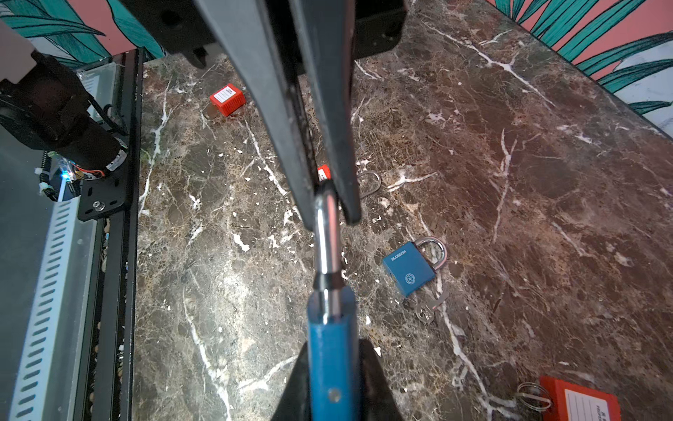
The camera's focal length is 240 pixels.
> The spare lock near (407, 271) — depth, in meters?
0.256 meters
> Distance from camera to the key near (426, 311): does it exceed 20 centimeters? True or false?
True
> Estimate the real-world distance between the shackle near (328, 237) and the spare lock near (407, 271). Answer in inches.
8.5 inches
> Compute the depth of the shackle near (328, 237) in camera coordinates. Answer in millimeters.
63 millimeters
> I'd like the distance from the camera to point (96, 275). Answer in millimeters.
307 millimeters
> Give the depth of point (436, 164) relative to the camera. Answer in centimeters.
32.8 centimeters
